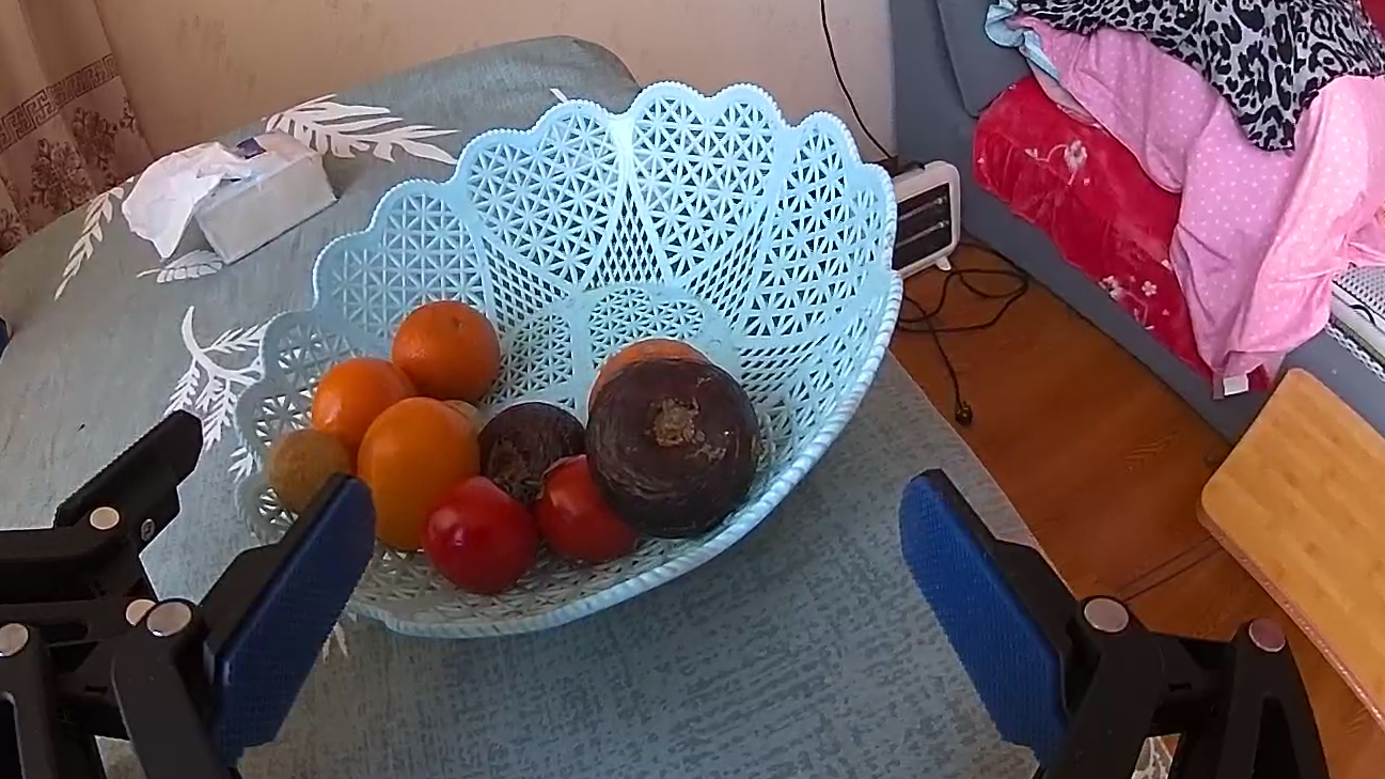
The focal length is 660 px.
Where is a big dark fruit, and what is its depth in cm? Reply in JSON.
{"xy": [671, 432], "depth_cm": 14.2}
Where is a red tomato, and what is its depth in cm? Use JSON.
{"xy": [481, 538], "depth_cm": 14.5}
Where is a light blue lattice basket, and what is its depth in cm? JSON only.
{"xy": [730, 229], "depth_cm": 23.8}
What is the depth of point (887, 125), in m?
1.60
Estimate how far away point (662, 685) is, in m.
0.14
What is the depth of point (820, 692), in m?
0.12
